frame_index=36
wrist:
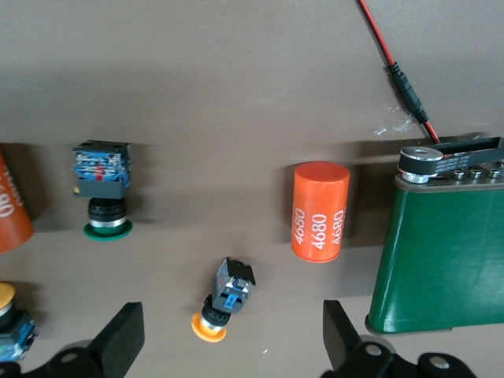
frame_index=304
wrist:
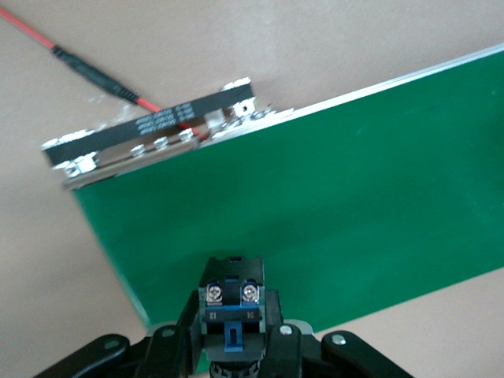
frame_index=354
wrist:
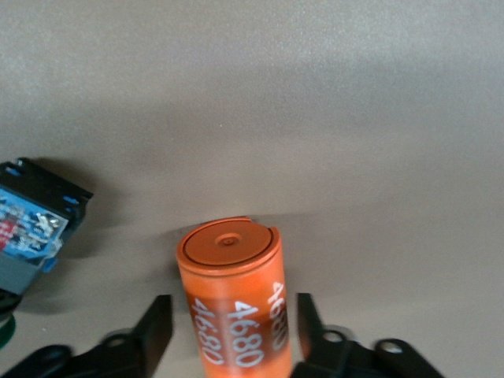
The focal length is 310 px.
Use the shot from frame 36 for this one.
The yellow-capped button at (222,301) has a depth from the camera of 292 millimeters.
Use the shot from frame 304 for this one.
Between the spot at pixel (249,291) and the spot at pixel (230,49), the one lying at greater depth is the spot at pixel (230,49).
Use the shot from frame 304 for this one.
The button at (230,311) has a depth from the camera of 132 millimeters.
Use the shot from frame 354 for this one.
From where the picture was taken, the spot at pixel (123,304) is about 157 millimeters away.
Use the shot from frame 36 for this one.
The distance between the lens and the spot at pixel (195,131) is 252 millimeters.
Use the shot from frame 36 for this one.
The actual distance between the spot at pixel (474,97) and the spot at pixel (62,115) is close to 343 millimeters.
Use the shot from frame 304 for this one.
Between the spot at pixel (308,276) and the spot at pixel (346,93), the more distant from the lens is the spot at pixel (346,93).
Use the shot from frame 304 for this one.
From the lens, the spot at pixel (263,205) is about 182 millimeters away.
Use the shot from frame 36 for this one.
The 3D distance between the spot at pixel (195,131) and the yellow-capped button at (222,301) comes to 161 millimeters.
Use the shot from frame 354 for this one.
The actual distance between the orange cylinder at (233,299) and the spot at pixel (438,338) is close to 171 millimeters.
